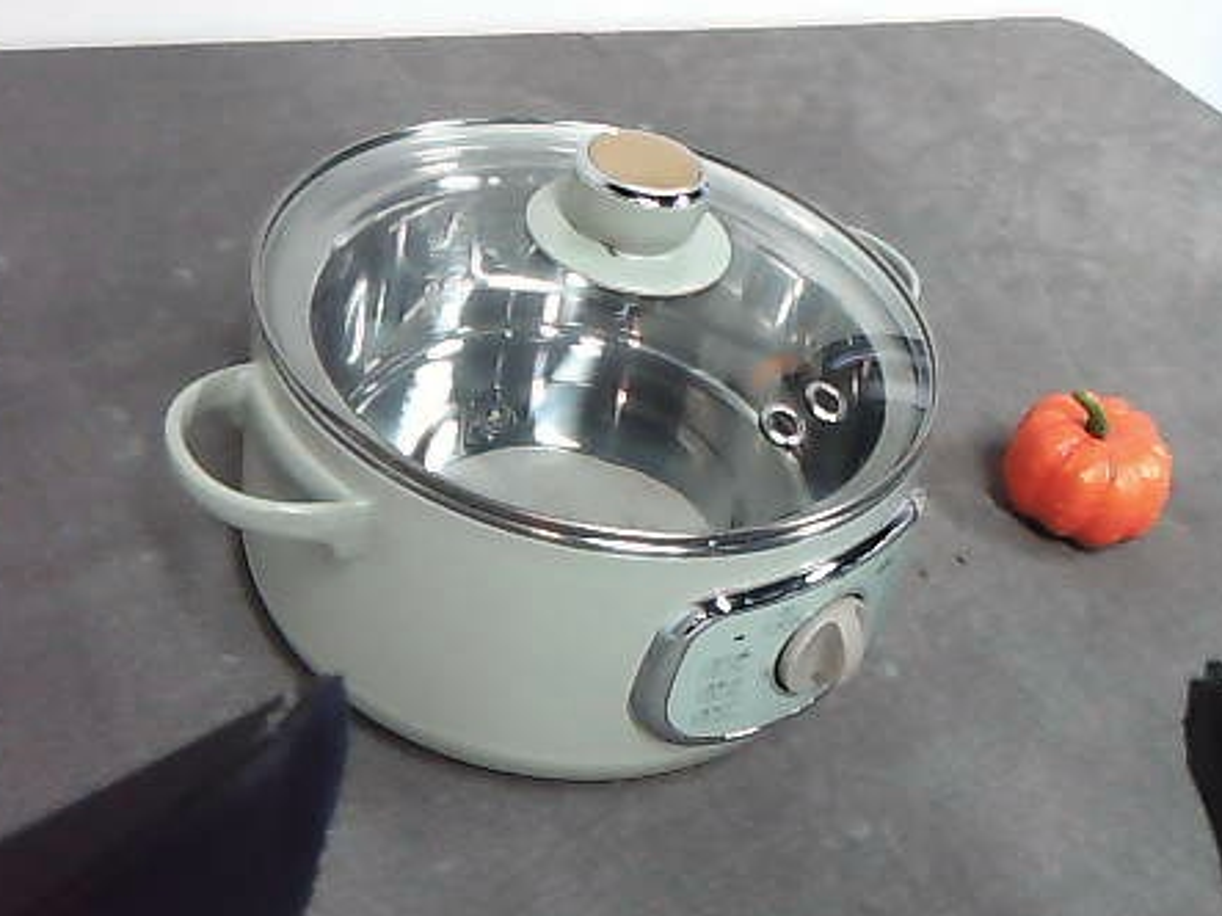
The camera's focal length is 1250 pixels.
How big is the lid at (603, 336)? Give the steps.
Actual size ≈ 23.9 cm
Opposite edges: (255, 257), (930, 410)
Size in the image = √((930 - 255)² + (410 - 257)²) = 692 px
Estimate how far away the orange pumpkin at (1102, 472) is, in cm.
59.8
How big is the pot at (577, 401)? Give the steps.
Actual size ≈ 23.0 cm
Opposite edges: (252, 292), (881, 607)
Size in the image = √((881 - 252)² + (607 - 292)²) = 703 px
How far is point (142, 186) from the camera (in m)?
0.66
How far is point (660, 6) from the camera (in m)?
0.97
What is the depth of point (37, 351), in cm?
55.2
